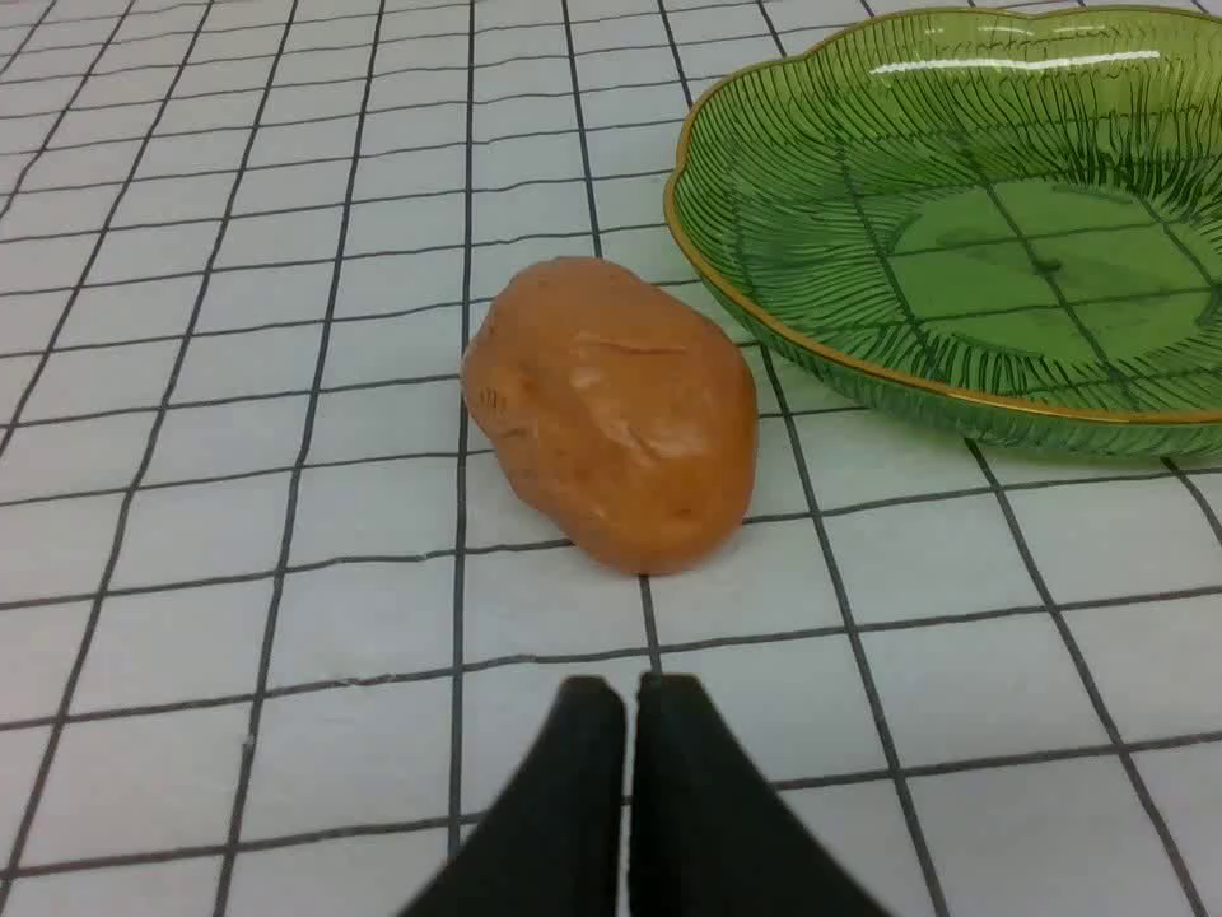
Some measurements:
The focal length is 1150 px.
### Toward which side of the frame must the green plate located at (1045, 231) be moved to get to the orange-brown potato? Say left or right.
Left

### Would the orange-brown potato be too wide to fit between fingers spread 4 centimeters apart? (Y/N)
Y

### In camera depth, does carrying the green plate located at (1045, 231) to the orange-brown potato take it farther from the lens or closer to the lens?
Closer

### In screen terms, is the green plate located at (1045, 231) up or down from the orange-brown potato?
Up

